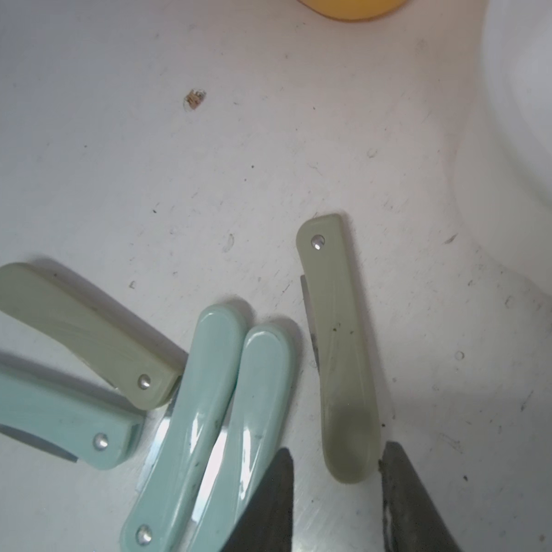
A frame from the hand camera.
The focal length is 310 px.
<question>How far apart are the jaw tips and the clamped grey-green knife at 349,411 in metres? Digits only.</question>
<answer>0.027</answer>
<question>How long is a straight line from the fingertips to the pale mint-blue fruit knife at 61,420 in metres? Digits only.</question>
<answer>0.114</answer>
